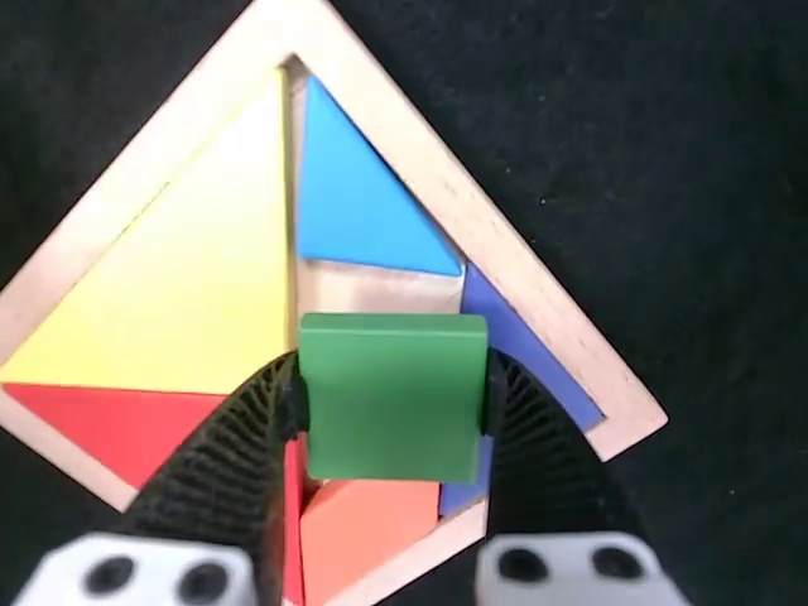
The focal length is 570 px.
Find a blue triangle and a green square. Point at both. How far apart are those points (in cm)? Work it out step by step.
Blue triangle: at (360, 190), depth ≈ 11.4 cm
Green square: at (393, 395), depth ≈ 11.7 cm
Difference across the image ≈ 4.2 cm
Depth difference = 11.7 − 11.4 = 0.3 cm
Total distance = √(difference across the image² + depth difference²) = √(4.2² + 0.3²) = 4.2 cm
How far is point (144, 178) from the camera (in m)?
0.114
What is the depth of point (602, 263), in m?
0.124
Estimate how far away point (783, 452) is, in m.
0.144
